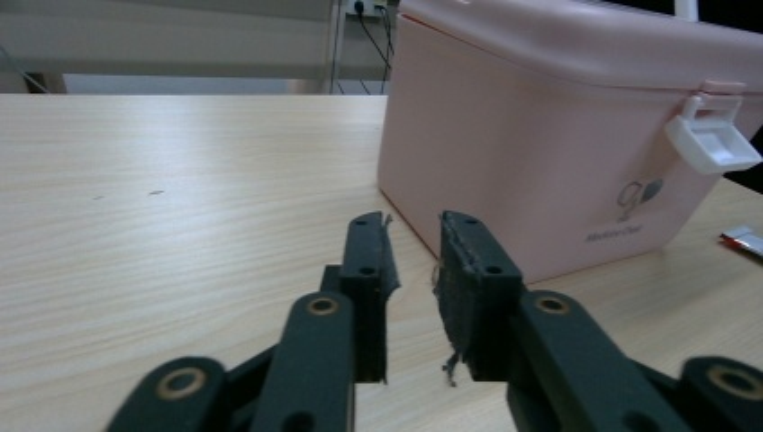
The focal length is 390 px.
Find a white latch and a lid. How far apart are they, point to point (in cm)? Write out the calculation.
White latch: pixel (711, 144), depth: about 20.5 cm
Lid: pixel (596, 44), depth: about 15.6 cm
Gap in the image plane: about 9.4 cm
Depth gap = 20.5 - 15.6 = 4.9 cm
Straight-line distance = sqrt(gap in the image plane^2 + depth gap^2) = sqrt(9.4^2 + 4.9^2) = 10.6 cm
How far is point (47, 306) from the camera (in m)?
0.176
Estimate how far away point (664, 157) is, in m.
0.224
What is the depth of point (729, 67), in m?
0.196
